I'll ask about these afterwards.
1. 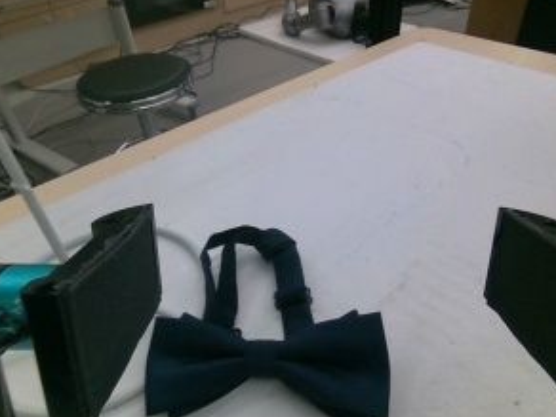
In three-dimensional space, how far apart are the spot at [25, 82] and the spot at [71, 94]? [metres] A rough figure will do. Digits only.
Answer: 0.3
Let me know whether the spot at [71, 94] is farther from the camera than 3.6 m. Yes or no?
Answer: No
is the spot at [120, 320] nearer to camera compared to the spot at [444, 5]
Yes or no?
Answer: Yes
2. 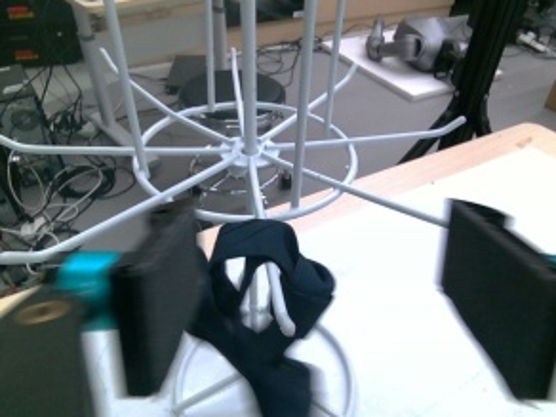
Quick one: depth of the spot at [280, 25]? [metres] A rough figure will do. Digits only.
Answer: 2.6
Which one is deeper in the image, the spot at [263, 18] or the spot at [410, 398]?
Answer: spot at [263, 18]
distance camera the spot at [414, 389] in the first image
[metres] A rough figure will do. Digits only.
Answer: 0.2
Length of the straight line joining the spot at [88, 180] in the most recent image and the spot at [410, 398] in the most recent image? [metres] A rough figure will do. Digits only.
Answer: 1.5
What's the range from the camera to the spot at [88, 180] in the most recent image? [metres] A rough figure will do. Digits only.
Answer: 1.6
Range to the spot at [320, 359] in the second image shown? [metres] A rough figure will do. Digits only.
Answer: 0.3
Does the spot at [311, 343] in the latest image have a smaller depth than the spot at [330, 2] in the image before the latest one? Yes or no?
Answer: Yes
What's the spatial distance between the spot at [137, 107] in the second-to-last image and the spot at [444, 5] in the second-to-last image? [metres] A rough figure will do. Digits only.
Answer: 2.5
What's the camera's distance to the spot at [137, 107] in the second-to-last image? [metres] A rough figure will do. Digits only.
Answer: 1.1
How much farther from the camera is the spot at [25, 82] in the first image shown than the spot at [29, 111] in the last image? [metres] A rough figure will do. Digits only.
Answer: 0.8
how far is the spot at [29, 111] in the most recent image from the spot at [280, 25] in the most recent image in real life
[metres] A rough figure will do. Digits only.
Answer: 1.7
